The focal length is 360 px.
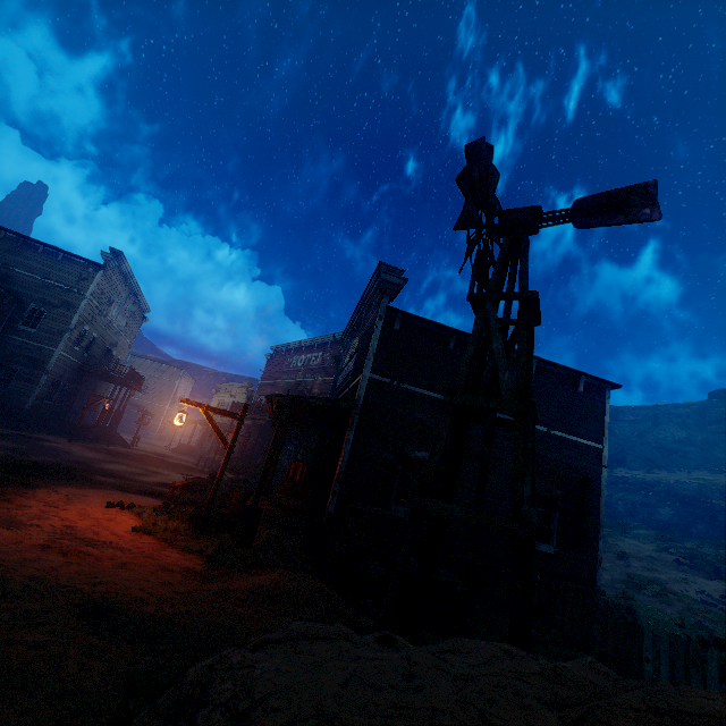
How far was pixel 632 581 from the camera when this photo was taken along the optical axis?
21.9m

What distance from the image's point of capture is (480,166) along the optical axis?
19.7 ft

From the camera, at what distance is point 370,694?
1.22 meters

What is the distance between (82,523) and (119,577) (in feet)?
9.86

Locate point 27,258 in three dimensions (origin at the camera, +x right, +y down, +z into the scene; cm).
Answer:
(-2122, -664, 2298)

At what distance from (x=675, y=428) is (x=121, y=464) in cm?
7377

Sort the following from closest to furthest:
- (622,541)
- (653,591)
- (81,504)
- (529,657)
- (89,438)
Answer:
1. (529,657)
2. (81,504)
3. (653,591)
4. (89,438)
5. (622,541)

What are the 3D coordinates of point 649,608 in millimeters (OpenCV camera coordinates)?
(12465, 10688, 15797)

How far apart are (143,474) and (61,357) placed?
12790mm

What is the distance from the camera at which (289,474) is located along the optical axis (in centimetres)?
1054

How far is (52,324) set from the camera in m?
22.8

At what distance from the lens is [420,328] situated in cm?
1102

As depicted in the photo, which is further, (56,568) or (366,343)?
(366,343)

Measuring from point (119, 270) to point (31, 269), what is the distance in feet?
16.8

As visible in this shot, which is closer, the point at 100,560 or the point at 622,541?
the point at 100,560

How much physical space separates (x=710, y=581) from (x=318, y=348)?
30484 mm

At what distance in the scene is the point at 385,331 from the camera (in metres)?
10.7

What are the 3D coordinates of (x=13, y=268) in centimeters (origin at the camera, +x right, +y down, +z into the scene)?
(-2178, -590, 2259)

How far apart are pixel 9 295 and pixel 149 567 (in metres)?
23.5

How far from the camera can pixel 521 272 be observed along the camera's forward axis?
561 cm

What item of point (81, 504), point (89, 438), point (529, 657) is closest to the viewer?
point (529, 657)

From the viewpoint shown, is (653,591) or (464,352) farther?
(653,591)

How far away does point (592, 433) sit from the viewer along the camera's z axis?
11406 millimetres
